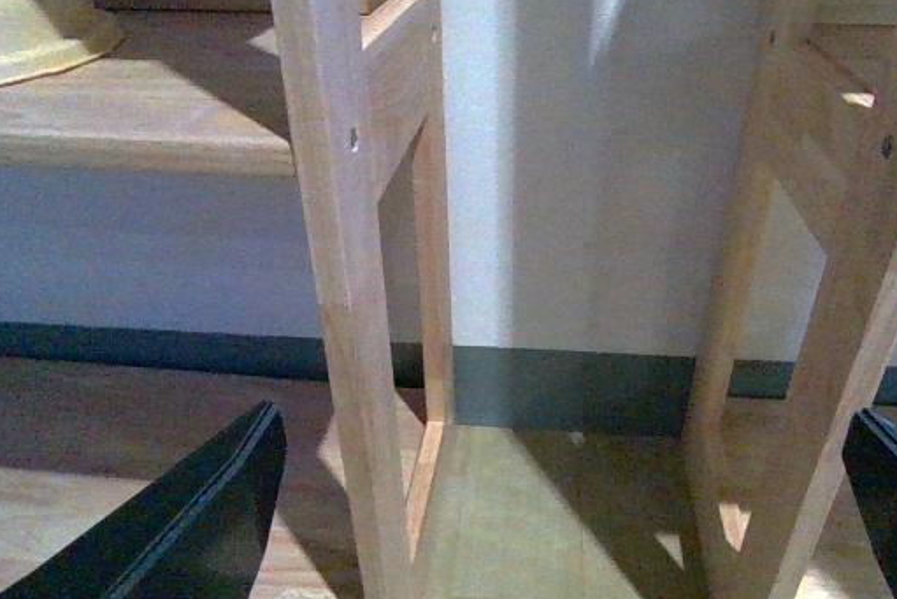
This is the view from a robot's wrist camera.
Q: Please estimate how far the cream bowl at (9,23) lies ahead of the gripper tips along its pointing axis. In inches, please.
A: Along where the gripper points, the separation between its tips and the cream bowl at (9,23) is 12.9 inches.
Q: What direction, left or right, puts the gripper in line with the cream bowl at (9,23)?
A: Relative to the gripper, the cream bowl at (9,23) is on the left.
